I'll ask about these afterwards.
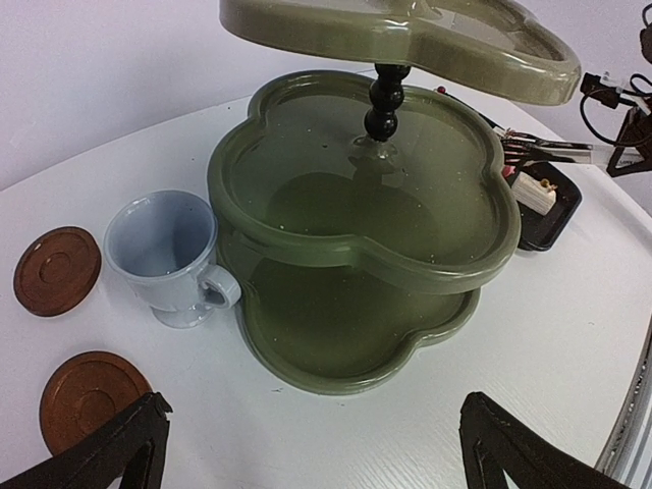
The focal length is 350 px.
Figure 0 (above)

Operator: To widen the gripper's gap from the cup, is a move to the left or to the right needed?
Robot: right
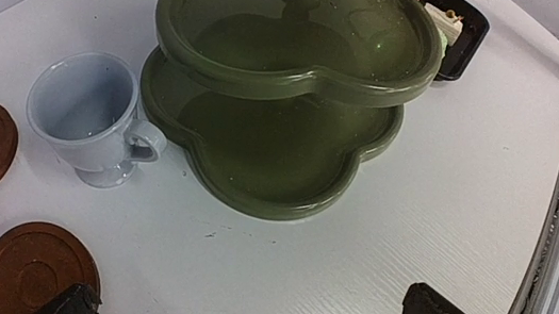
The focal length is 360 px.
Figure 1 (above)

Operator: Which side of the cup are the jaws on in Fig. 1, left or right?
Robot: right
